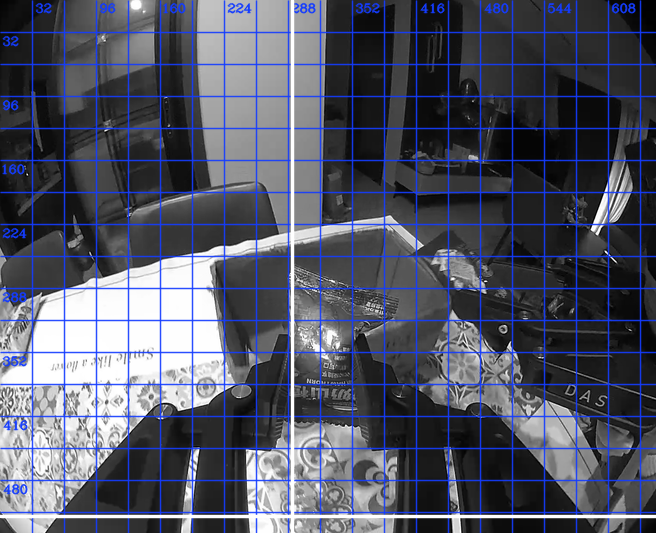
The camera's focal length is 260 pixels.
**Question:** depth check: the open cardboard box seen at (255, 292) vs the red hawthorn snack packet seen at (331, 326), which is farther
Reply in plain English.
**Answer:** Looks like the open cardboard box.

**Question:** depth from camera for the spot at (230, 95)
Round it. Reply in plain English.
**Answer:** Maybe 95 centimetres.

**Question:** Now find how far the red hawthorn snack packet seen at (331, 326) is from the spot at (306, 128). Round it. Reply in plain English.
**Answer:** ~130 centimetres

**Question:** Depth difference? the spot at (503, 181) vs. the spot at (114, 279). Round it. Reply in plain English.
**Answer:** by 205 centimetres

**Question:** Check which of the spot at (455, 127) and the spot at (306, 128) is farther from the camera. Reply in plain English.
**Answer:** It would be the spot at (455, 127).

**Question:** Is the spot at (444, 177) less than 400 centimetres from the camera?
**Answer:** yes

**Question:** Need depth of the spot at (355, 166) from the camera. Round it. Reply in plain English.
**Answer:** 329 centimetres from the camera.

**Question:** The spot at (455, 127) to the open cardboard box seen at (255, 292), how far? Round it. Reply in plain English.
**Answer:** Approximately 278 centimetres.

